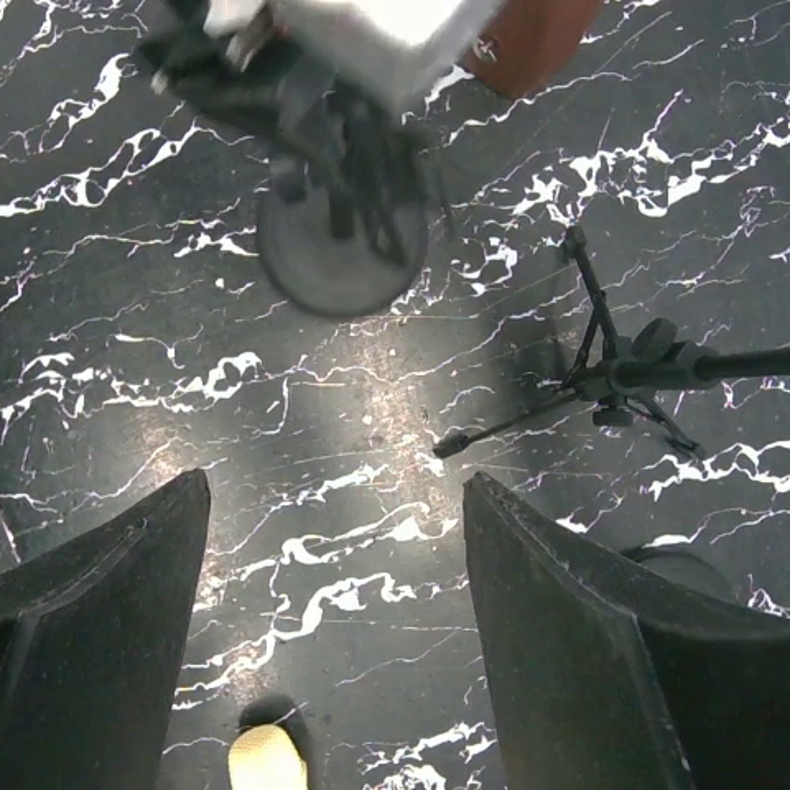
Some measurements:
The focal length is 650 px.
Please estimate how far the round-base stand seen at (336, 278) lies ahead of the gripper tips along its pointing axis. A rough figure will do. about 10in
Measured only along the gripper's pointing direction, how far away from the fingertips is the tripod seen at (622, 382)? A rough figure will do. about 6in
Relative to my fingertips, how far to the side is the tripod seen at (622, 382)? A rough figure will do. 6in right
